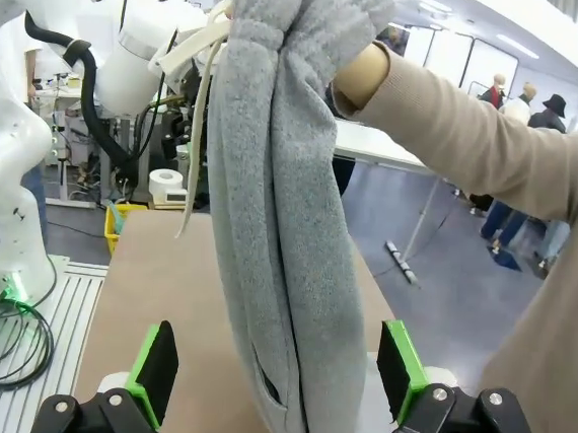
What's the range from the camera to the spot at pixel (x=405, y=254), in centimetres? roughly 256.4 centimetres
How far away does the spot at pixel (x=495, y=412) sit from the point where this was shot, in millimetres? roughly 77 millimetres
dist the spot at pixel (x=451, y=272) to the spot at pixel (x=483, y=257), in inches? roughly 22.8 inches
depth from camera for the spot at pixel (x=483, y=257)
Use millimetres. roughly 2960 millimetres
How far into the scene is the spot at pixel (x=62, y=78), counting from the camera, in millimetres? roughly 1911 millimetres
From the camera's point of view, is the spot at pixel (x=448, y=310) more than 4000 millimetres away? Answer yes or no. no
